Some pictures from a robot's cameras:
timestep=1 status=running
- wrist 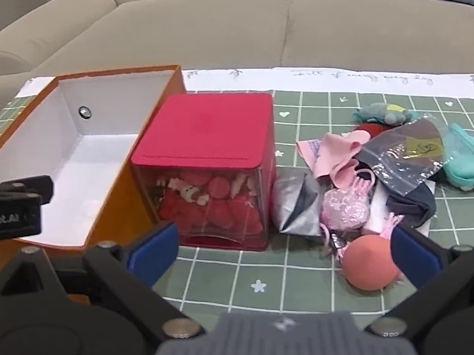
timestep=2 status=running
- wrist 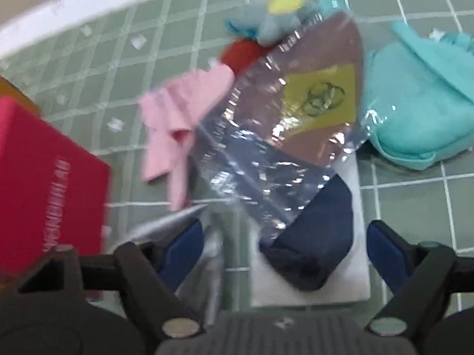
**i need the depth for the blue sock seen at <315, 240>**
18.8 centimeters

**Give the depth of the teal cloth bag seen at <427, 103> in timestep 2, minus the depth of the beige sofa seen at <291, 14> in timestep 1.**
-72.2 centimeters

